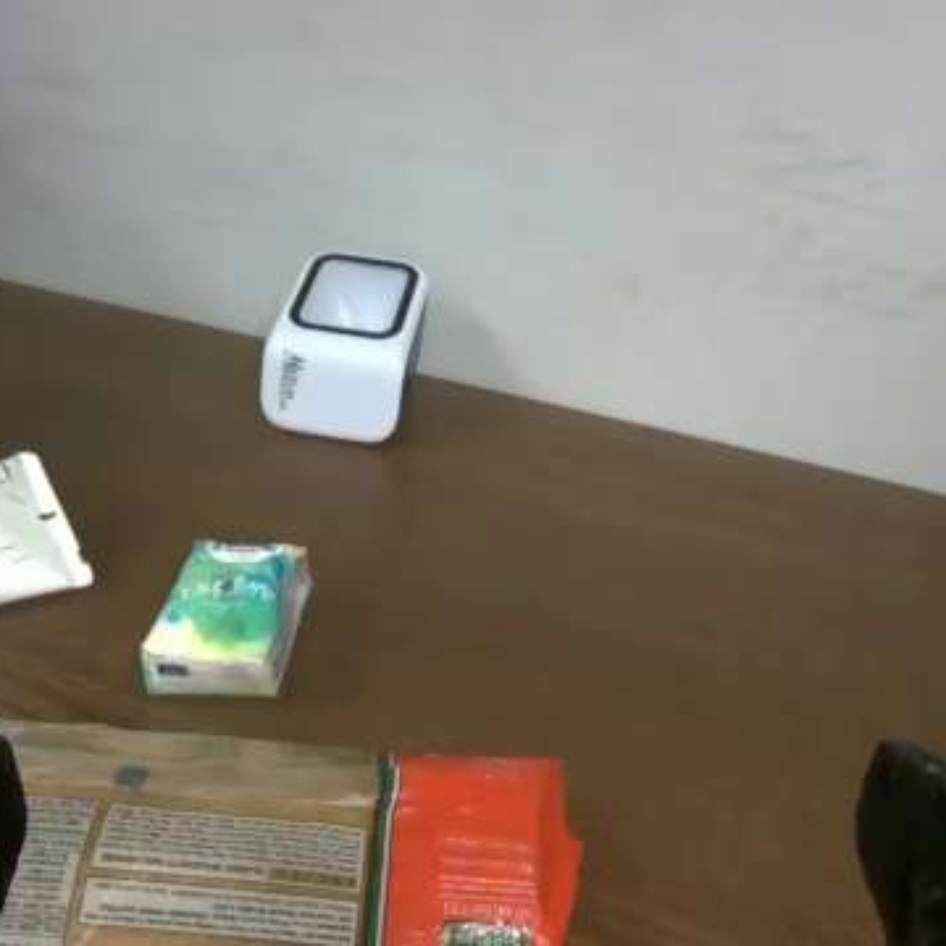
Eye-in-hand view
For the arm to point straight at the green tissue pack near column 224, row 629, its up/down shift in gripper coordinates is 0.124 m down.
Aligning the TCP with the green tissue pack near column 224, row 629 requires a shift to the left.
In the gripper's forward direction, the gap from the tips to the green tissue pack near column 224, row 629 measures 0.205 m.
